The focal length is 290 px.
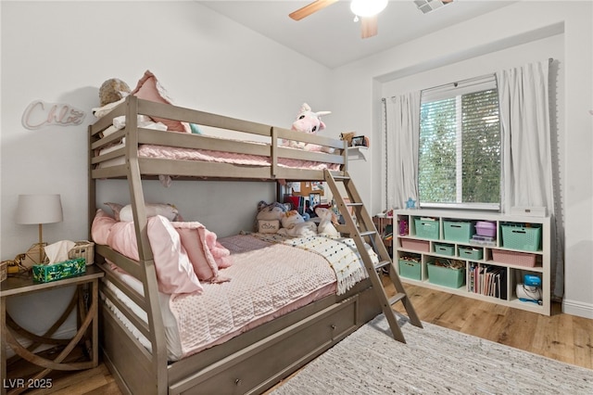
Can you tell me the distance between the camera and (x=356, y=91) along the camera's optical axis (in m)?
4.23

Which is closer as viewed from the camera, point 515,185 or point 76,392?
point 76,392

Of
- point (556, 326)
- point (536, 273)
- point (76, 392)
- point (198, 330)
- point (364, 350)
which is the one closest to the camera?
point (198, 330)

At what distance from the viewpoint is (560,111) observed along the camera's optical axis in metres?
2.91

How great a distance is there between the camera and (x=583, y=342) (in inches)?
86.4

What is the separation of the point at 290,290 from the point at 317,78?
136 inches

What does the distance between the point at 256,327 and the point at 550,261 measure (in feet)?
9.93

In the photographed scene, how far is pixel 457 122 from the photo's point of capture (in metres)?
3.60

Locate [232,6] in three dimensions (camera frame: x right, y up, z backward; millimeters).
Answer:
(-661, 1955, -2994)

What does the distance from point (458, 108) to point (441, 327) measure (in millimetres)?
2595

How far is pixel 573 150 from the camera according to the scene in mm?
2658

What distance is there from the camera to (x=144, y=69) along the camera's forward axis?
8.38 feet

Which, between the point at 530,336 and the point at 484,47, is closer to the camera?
the point at 530,336

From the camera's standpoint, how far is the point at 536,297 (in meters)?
2.77

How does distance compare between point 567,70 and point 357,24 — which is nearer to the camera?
point 567,70

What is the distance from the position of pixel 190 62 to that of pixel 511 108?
3.37 meters

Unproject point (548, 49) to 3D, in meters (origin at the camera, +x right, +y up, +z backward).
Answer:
(2.59, 1.52, -3.01)

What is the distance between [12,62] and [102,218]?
1173 mm

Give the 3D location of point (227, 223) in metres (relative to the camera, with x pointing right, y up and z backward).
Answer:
(-0.76, -0.29, -3.20)

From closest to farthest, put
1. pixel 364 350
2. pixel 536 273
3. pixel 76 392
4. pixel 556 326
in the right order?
pixel 76 392
pixel 364 350
pixel 556 326
pixel 536 273

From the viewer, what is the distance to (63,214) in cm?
215

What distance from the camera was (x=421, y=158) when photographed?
3887 millimetres

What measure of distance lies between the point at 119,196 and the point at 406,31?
3514 mm
